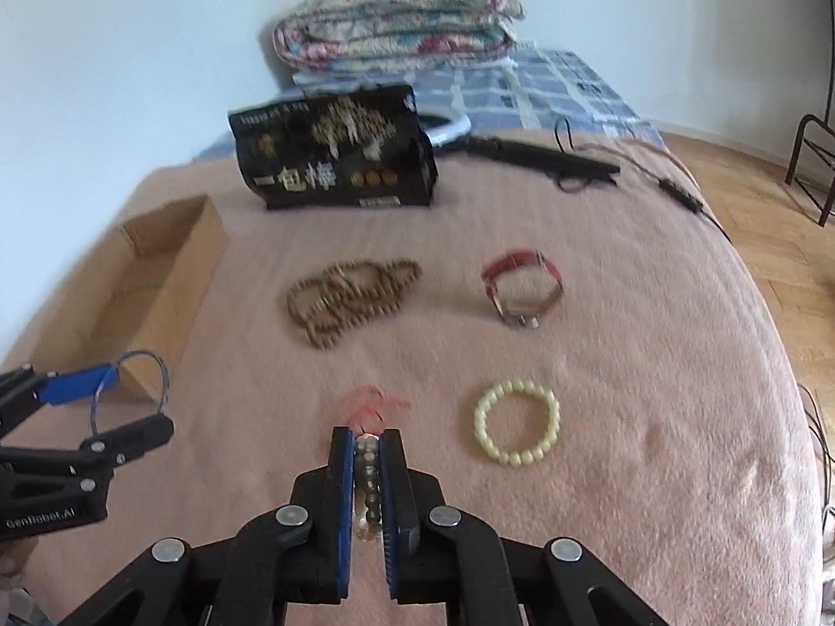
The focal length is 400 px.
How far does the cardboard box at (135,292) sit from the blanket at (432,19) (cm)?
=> 105 centimeters
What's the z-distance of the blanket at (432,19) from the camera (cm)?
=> 85 centimeters
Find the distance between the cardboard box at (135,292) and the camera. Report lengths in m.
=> 0.44 meters
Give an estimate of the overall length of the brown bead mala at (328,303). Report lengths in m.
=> 0.12 meters
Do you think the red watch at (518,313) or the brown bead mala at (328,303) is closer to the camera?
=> the red watch
